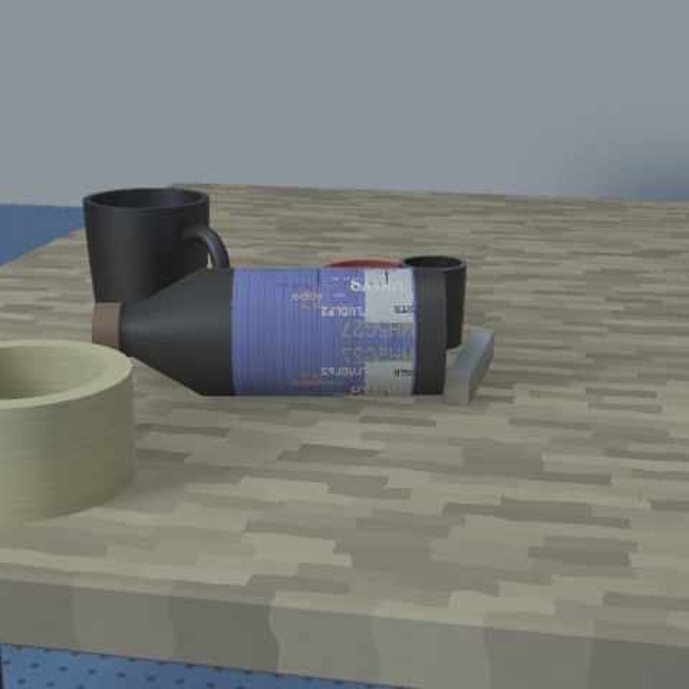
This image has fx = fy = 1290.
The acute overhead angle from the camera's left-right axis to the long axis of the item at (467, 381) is 76 degrees.
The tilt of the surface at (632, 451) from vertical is 90 degrees.
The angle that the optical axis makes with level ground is 16 degrees.
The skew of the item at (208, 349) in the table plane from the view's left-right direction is 1 degree.
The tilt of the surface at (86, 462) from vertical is 0 degrees.
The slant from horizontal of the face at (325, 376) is 62 degrees.
